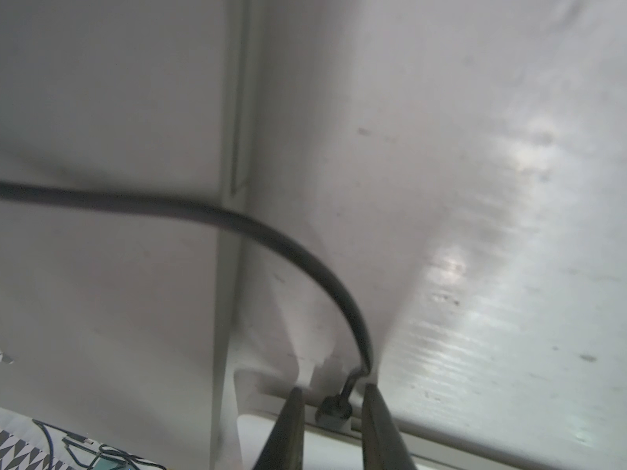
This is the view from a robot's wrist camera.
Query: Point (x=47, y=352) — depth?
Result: roughly 10.0 cm
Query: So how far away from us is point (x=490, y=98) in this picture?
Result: roughly 3.9 cm
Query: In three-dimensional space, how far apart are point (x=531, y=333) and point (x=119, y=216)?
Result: roughly 9.3 cm
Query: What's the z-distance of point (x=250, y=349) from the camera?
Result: roughly 9.1 cm
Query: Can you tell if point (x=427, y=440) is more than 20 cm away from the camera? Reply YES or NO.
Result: NO
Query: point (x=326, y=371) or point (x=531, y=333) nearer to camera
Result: point (x=531, y=333)
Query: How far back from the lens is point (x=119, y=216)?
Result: roughly 5.0 cm
